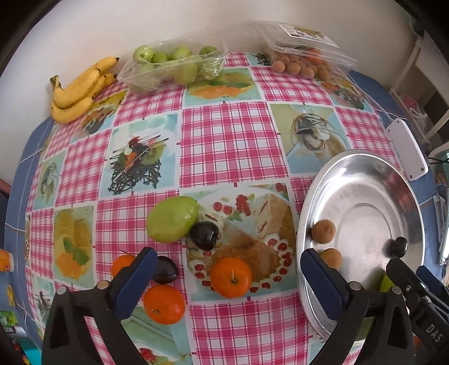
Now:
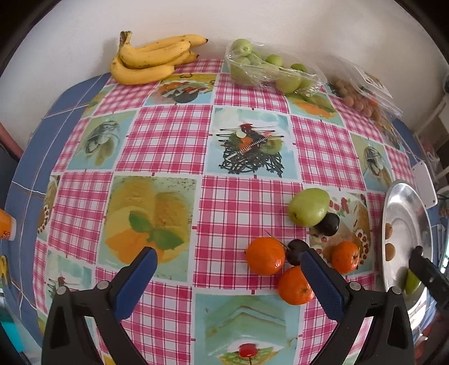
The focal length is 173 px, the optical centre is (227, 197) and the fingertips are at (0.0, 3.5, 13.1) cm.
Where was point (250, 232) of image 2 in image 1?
[127, 248]
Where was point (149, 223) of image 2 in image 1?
[72, 246]
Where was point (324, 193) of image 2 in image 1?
[189, 199]
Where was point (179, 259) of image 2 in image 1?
[89, 272]
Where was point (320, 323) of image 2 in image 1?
[217, 345]
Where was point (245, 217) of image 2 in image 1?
[123, 235]
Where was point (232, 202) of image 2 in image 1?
[114, 222]
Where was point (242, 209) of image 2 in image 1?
[121, 227]
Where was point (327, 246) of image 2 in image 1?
[212, 261]
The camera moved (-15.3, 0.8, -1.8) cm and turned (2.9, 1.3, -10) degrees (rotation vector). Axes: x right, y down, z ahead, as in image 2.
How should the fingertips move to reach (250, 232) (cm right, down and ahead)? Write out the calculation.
Match in image 1: (127, 248)
Lens distortion: too large to triangulate
Estimated depth ~ 18.2 cm
Right of the camera = (x - centre x) * depth / focal length = (250 - 227) * 18.2 / 173 = 2.4 cm
Down from the camera = (y - centre y) * depth / focal length = (232 - 197) * 18.2 / 173 = 3.7 cm
From the fingertips = (right, down, depth) - fingertips = (2.4, 3.7, 18.2) - (0.0, 3.5, 13.1) = (2.4, 0.2, 5.1) cm
If I closed now, would that point be between the fingertips? no
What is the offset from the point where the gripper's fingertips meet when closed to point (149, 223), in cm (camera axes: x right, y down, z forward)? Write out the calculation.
Match in image 1: (72, 246)
Lens distortion: too large to triangulate
Estimated depth ~ 17.8 cm
Right of the camera ~ -8.8 cm
Down from the camera ~ 2.9 cm
From the fingertips = (right, down, depth) - fingertips = (-8.8, 2.9, 17.8) - (0.0, 3.5, 13.1) = (-8.8, -0.6, 4.7) cm
If I closed now, would that point be between the fingertips? no
